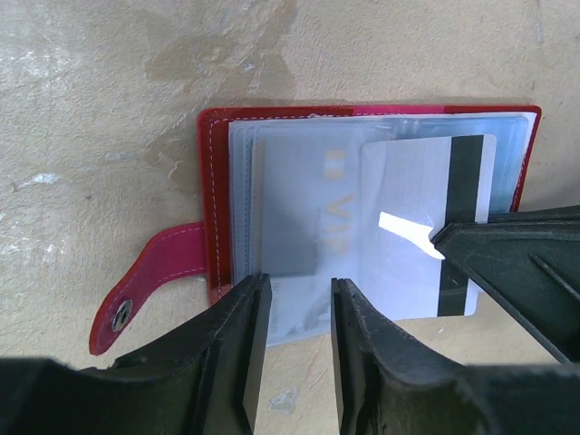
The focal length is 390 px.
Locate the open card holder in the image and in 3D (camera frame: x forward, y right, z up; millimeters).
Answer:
(218,181), at (140, -25, 13)

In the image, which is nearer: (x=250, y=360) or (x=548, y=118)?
(x=250, y=360)

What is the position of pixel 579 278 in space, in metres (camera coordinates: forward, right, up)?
(0.148, 0.118, -0.025)

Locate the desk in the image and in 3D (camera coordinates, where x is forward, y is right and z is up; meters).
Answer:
(38, 91), at (0.116, -0.071, 0.036)

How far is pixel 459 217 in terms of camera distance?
0.539 feet

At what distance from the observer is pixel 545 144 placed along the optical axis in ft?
0.64

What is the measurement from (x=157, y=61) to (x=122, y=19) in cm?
1.4

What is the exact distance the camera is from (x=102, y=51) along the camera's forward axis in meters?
0.12

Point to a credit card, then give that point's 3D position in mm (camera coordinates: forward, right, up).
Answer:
(410, 181), at (156, 49, 15)

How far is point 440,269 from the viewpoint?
0.562 feet

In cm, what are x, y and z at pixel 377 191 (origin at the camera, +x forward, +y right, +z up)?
(15.5, 3.5, 1.0)

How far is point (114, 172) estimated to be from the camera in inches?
5.15

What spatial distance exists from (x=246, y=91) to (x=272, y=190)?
0.117ft

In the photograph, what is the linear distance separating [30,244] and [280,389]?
0.13 m

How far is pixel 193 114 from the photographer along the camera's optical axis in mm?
132

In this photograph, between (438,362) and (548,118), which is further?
(548,118)

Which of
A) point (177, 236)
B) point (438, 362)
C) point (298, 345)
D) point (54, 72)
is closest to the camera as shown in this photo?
point (438, 362)

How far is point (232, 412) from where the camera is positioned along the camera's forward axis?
9.4 centimetres

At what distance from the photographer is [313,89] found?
0.468ft

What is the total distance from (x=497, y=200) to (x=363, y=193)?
0.08 metres
